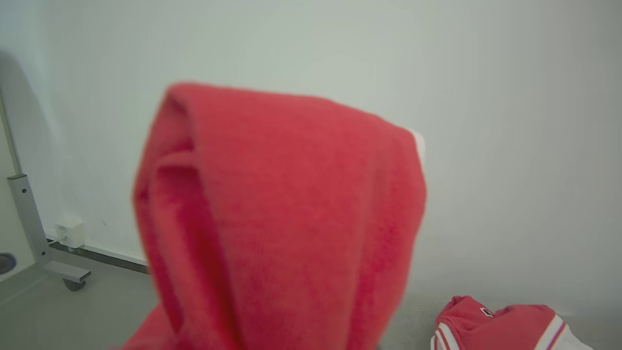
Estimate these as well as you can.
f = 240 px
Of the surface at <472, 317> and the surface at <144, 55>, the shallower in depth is the surface at <472, 317>.
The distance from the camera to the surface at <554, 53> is 0.450 metres.
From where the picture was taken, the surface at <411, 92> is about 0.529 metres away.
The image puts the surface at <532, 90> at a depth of 0.481 metres.
